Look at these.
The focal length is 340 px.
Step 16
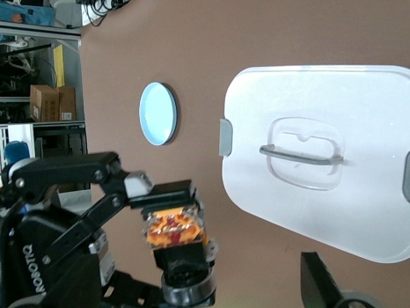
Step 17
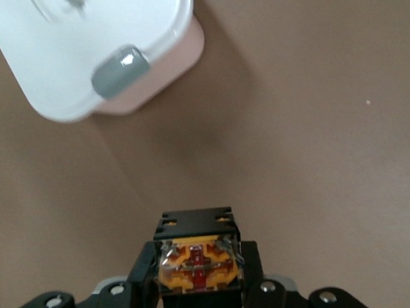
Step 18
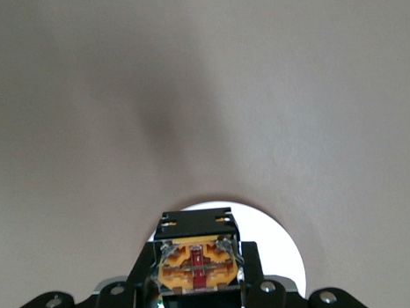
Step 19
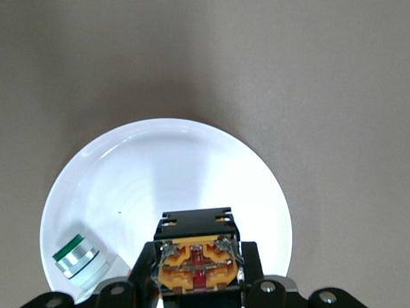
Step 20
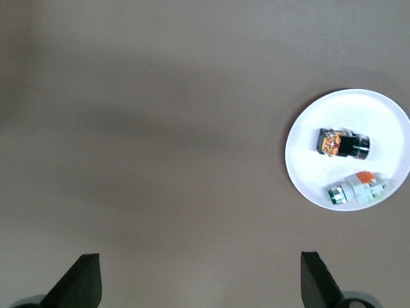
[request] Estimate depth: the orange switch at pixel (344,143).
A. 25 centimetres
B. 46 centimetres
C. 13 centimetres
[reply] B.
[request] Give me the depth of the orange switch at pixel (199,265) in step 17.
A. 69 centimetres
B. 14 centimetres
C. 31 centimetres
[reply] B.
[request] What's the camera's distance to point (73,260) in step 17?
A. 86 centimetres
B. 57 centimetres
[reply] B.
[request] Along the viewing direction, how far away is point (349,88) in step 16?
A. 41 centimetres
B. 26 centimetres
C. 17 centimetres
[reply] A.
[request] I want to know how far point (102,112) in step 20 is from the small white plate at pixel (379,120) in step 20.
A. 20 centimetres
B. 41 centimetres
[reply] B.
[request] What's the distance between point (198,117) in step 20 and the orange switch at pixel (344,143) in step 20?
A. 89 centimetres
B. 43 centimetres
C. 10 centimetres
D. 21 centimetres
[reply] D.
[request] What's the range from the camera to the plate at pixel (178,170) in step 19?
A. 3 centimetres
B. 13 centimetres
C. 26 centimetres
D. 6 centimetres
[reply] C.
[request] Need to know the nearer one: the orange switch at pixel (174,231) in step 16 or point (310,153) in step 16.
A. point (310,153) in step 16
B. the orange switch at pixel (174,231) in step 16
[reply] B.
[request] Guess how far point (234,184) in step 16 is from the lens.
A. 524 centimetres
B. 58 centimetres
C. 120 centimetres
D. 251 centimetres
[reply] B.
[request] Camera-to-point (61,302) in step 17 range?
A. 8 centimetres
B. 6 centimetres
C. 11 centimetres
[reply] C.
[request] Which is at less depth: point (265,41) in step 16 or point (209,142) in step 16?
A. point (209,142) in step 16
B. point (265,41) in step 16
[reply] B.
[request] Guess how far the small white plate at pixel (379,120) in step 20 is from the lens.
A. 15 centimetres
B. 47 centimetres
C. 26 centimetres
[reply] B.
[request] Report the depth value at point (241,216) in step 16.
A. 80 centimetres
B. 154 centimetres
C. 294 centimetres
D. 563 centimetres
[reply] A.
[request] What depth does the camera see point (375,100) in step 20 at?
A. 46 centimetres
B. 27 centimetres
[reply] A.
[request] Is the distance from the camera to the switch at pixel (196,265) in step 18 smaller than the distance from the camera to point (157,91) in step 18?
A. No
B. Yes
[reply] B.
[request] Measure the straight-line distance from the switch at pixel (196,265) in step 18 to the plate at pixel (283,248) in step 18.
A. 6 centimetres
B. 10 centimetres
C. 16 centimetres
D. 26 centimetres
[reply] D.
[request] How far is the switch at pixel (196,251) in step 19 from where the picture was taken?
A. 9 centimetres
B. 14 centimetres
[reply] B.
